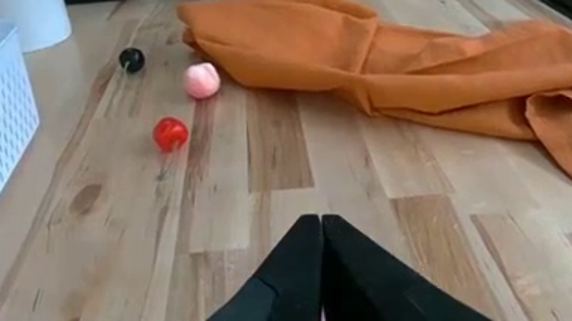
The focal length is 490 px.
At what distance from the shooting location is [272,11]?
0.490 metres

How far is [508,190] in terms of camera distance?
31.3 centimetres

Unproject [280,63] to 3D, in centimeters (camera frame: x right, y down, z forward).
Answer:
(-0.5, -8.5, 42.4)

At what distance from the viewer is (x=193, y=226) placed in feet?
0.980

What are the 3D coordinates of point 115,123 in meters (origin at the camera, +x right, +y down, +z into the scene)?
(-0.138, -0.030, 0.391)

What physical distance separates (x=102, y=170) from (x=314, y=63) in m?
0.213

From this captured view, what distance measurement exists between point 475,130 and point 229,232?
0.202 meters

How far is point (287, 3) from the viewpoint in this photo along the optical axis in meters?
0.491

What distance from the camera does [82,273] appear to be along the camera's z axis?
0.272 m

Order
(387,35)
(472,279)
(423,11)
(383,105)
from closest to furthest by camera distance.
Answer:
(472,279) < (383,105) < (387,35) < (423,11)

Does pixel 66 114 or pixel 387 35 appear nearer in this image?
pixel 66 114

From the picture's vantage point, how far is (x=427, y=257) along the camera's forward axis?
272 mm

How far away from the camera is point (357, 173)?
0.331m

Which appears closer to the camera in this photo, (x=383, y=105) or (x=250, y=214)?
(x=250, y=214)

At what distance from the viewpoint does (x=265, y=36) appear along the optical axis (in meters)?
0.474

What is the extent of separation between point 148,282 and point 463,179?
8.17 inches

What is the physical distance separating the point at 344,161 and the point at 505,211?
0.351 feet

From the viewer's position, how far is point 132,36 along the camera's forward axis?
568 millimetres

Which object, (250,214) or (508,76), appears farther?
(508,76)

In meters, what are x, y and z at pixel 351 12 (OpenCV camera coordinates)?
(0.067, -0.152, 0.496)

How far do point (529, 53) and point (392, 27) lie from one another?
12.7 centimetres

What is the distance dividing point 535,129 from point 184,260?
26.3cm

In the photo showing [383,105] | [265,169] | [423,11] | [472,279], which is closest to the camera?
[472,279]
